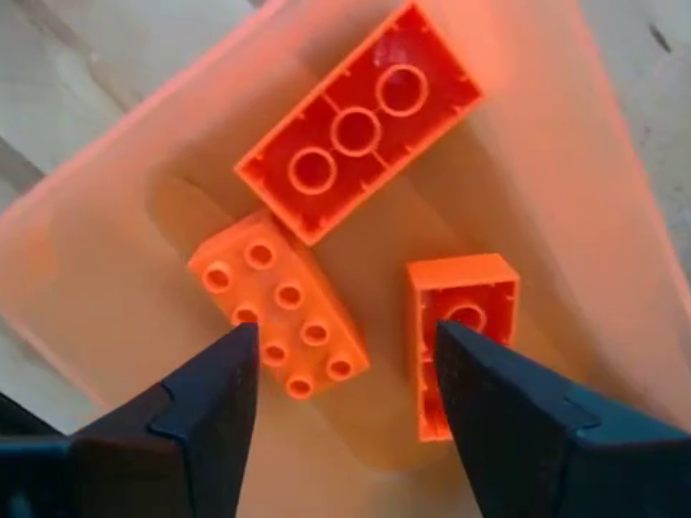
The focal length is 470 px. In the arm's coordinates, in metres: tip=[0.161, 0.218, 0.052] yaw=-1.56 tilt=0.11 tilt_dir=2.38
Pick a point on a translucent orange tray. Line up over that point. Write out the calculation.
Translucent orange tray: at (97, 216)
Where the gripper would land: (349, 239)
Error right in the picture ≈ -0.089 m
Error up in the picture ≈ 0.008 m
Picture right, in the arm's axes = (cos(yaw), sin(yaw)) = (cos(-1.56), sin(-1.56)) = (0.011, -1.000)
Picture up, in the arm's axes = (-sin(yaw), cos(yaw)) = (1.000, 0.011)
Move = error right × picture right + error up × picture up = -0.089 × (0.011, -1.000) + 0.008 × (1.000, 0.011) = (0.007, 0.089) m
Goal = tip + move = (0.161, 0.218) + (0.007, 0.089) = (0.168, 0.307) m
Length of the move = √(0.007² + 0.089²) = 0.089 m
Lined up before moving (within 0.02 m)? 0.089 ≥ 0.02, so no
